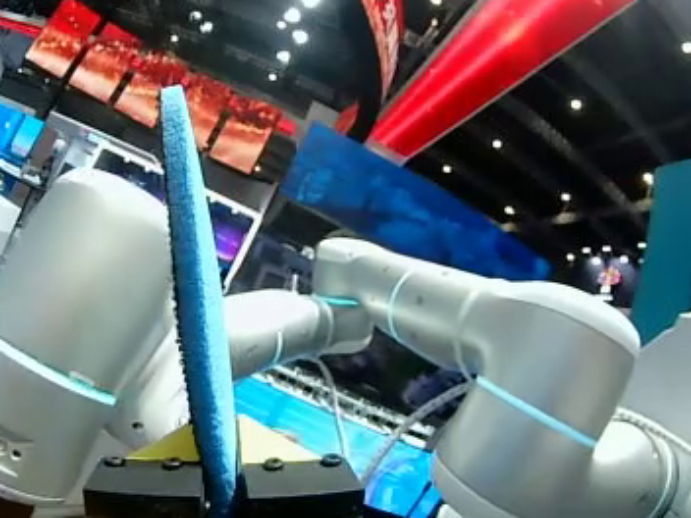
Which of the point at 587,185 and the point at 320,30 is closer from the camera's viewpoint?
the point at 320,30

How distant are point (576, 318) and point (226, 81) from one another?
22.195ft

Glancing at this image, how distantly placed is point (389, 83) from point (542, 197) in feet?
10.279

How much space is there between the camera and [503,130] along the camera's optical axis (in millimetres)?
5285

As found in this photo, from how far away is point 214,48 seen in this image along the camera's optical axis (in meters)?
5.953

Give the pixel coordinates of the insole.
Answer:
[195,328]

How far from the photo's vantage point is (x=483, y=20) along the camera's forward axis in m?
2.987

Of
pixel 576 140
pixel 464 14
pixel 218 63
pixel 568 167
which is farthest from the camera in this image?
pixel 218 63

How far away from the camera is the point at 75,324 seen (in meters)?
0.167

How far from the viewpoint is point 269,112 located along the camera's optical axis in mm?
6248

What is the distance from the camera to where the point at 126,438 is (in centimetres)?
20.5

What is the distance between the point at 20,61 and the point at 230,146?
419.7 centimetres

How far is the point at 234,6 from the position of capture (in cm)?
492.2

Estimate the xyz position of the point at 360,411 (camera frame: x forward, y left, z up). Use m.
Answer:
(2.377, -0.117, -0.898)

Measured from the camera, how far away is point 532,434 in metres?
0.236

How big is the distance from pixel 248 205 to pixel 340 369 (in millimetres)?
4349

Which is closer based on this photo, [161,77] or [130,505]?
[130,505]

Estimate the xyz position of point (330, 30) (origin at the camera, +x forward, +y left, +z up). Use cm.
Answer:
(486.1, 4.4, 296.2)
